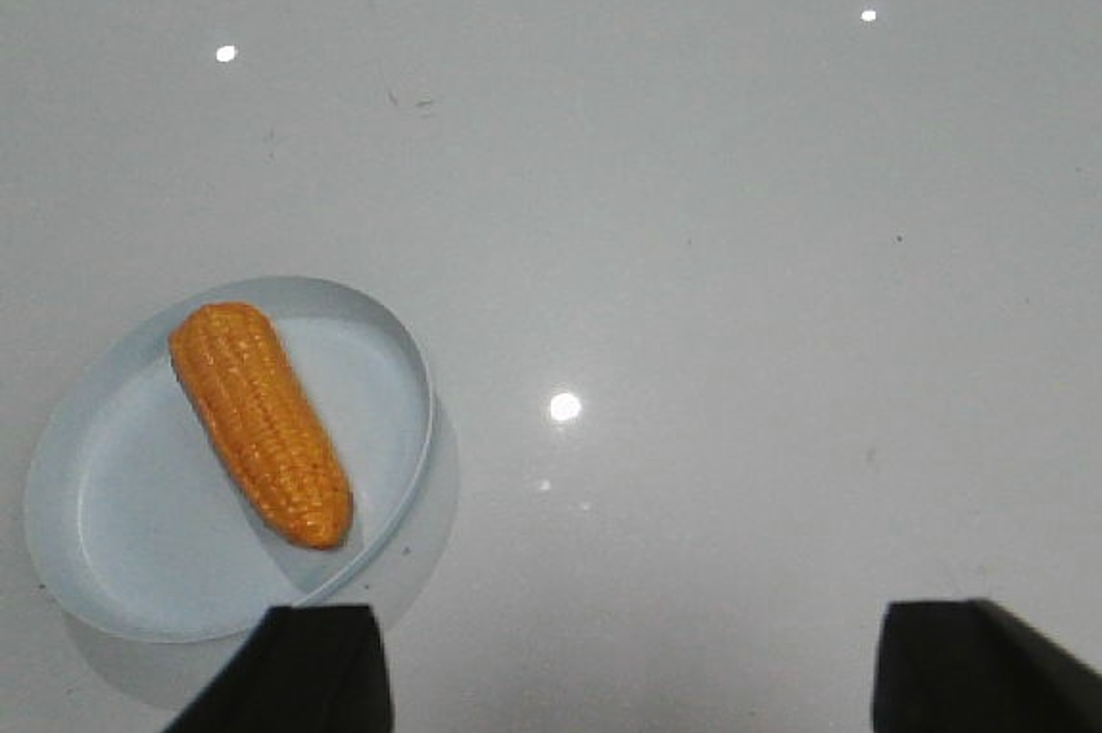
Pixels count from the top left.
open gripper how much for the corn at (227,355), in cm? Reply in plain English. The width across the corn at (227,355) works out to 4.1 cm.
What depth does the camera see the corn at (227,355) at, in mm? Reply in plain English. From where the picture was taken, the corn at (227,355) is about 410 mm away.
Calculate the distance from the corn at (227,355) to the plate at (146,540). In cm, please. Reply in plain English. Between the corn at (227,355) and the plate at (146,540), the distance is 8.9 cm.
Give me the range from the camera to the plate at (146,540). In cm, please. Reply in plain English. Seen from the camera, the plate at (146,540) lies at a depth of 41.8 cm.
